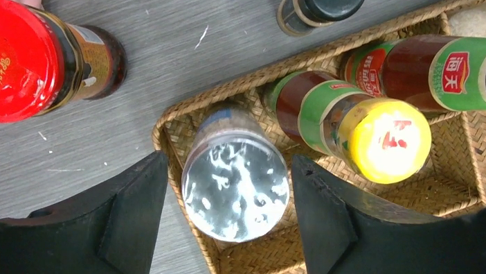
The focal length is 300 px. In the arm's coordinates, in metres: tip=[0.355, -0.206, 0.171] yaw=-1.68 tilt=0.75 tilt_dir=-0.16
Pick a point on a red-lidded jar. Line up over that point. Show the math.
Red-lidded jar: at (26, 62)
Going straight down, the gripper lands at: (228, 157)
Gap right in the image ≈ -0.104 m
Gap up in the image ≈ 0.048 m
Image right, in the arm's axes = (cos(yaw), sin(yaw)) = (cos(-1.68), sin(-1.68)) = (-0.109, -0.994)
Image up, in the arm's axes = (-sin(yaw), cos(yaw)) = (0.994, -0.109)
Move = gap right × image right + gap up × image up = -0.104 × (-0.109, -0.994) + 0.048 × (0.994, -0.109) = (0.059, 0.098) m
Goal = tip + move = (0.355, -0.206) + (0.059, 0.098) = (0.414, -0.108) m
Length of the move = √(0.059² + 0.098²) = 0.114 m
Lined up already (within 0.02 m)? 0.114 ≥ 0.02, so no
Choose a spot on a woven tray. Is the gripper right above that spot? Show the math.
Woven tray: at (450, 189)
Going straight down, the gripper lands at: (228, 157)
Gap right in the image ≈ 0.219 m
Gap up in the image ≈ -0.064 m
Image right, in the arm's axes = (cos(yaw), sin(yaw)) = (cos(-1.68), sin(-1.68)) = (-0.109, -0.994)
Image up, in the arm's axes = (-sin(yaw), cos(yaw)) = (0.994, -0.109)
Move = gap right × image right + gap up × image up = 0.219 × (-0.109, -0.994) + (-0.064) × (0.994, -0.109) = (-0.087, -0.211) m
Goal = tip + move = (0.355, -0.206) + (-0.087, -0.211) = (0.268, -0.417) m
Length of the move = √((-0.087)² + (-0.211)²) = 0.228 m
Lined up (within 0.02 m)? 0.228 ≥ 0.02, so no
